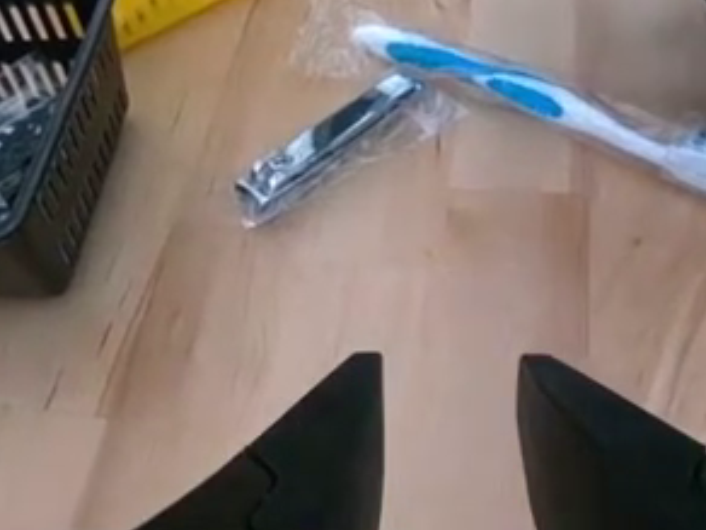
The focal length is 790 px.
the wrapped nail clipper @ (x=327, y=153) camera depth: 269 millimetres.
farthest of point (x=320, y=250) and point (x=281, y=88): Point (x=281, y=88).
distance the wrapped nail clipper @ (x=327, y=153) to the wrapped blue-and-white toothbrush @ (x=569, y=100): 84 millimetres.
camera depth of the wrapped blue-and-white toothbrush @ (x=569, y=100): 261 millimetres.
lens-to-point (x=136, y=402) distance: 232 millimetres.
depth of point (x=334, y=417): 84 millimetres.
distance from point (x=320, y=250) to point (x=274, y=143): 51 millimetres.
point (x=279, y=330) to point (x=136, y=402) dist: 47 millimetres.
